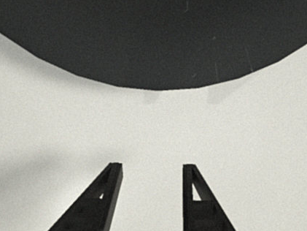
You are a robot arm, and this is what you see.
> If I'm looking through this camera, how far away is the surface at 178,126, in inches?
Around 5.8 inches.
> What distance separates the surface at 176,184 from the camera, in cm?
Around 15.9 centimeters.
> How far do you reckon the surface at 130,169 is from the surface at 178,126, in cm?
Around 3.4 centimeters.
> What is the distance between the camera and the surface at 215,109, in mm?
Around 143 millimeters.
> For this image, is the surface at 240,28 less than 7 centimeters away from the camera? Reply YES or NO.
NO.
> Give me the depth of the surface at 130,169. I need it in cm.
Around 15.8 centimeters.
